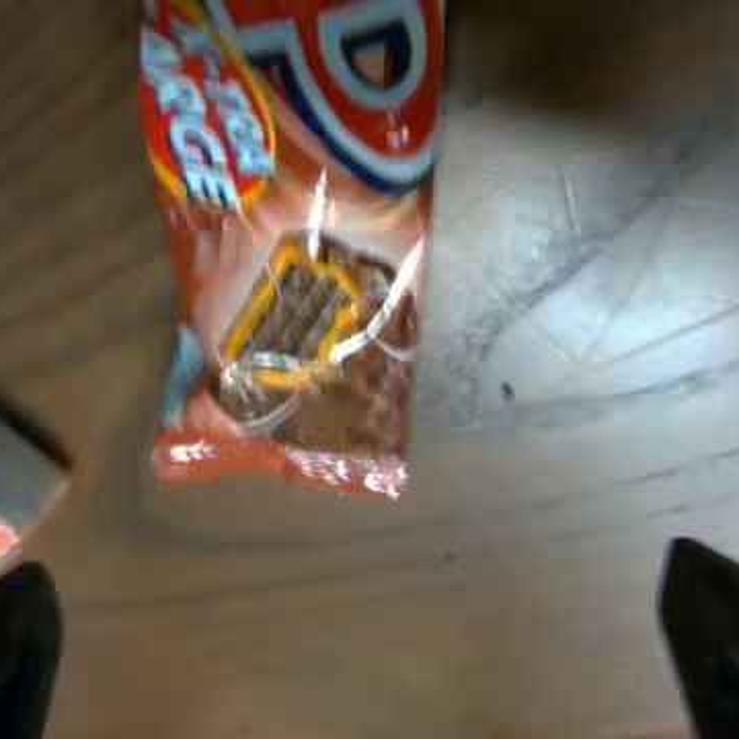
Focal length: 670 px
In the wrist camera view, aligning the jaws with the red-orange snack packet @ (x=290, y=85) takes a move of 7 millimeters left and 68 millimeters up.
The forward offset of the red-orange snack packet @ (x=290, y=85) from the gripper's fingertips along the tool axis is 25 millimeters.
